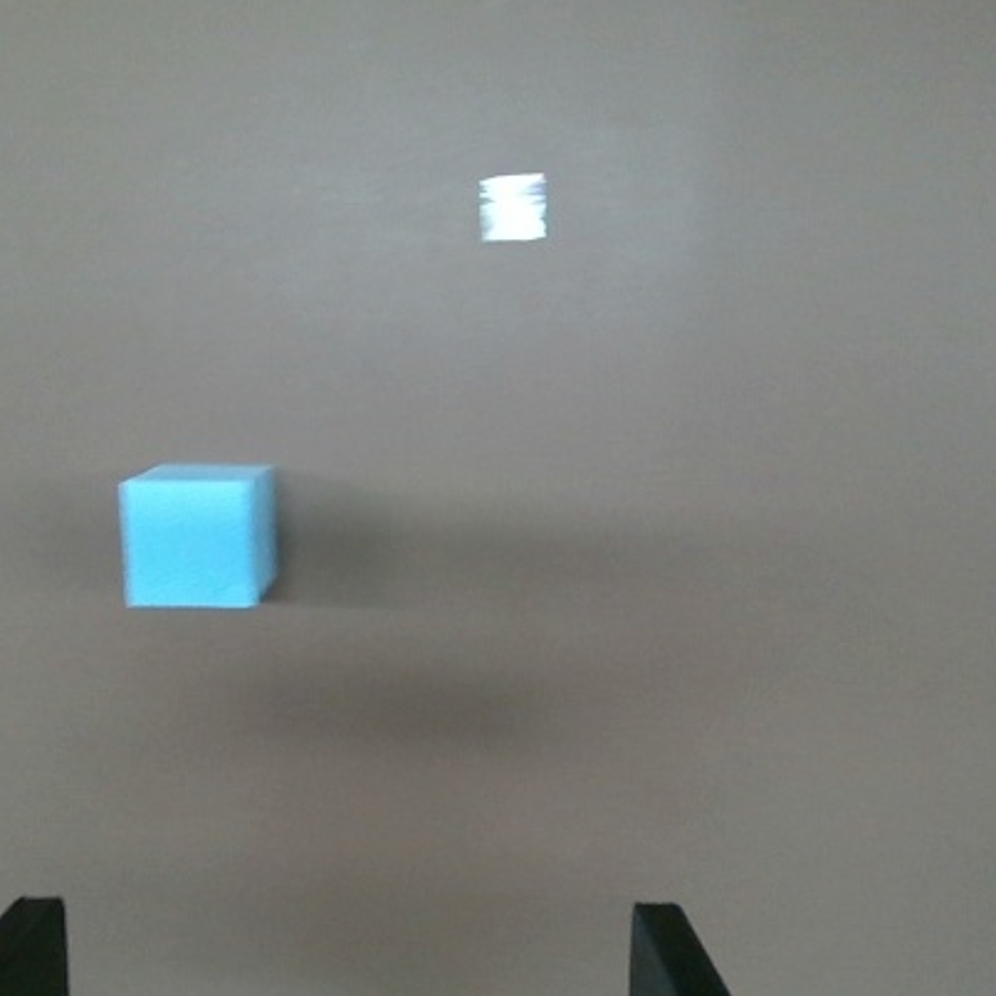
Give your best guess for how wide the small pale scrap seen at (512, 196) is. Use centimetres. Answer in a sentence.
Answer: The width across the small pale scrap seen at (512, 196) works out to 3.1 centimetres.
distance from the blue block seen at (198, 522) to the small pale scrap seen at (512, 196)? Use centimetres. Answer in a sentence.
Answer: The blue block seen at (198, 522) and the small pale scrap seen at (512, 196) sit about 21.8 centimetres from each other.
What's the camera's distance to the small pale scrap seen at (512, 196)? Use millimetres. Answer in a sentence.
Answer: Relative to the camera, the small pale scrap seen at (512, 196) sits at a depth of 463 millimetres.
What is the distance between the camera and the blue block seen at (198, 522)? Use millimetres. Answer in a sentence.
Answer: The estimated depth of the blue block seen at (198, 522) from the camera is 447 millimetres.
